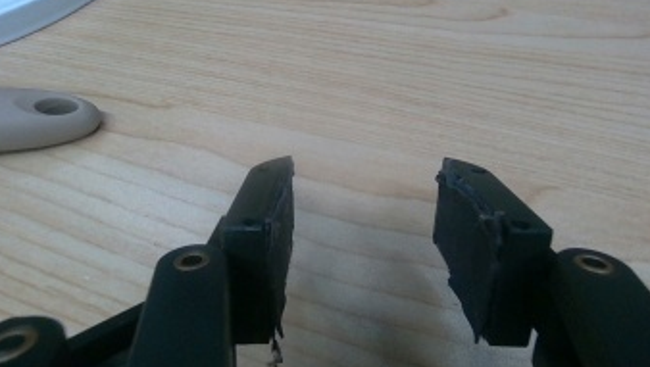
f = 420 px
Prompt: How far does pixel (168, 237) sit from pixel (16, 166)? [centimeters] Return JSON.
Response: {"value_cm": 6.6}

Prompt: Guess how far pixel (324, 360) is from the lens. [centimeters] Return JSON.
Response: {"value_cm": 10.5}

Prompt: Is pixel (139, 29) less than 9 cm out from the lens? Return JSON.
Response: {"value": false}

Prompt: Say the depth of pixel (168, 237). [centimeters] Return JSON.
Response: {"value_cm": 12.6}

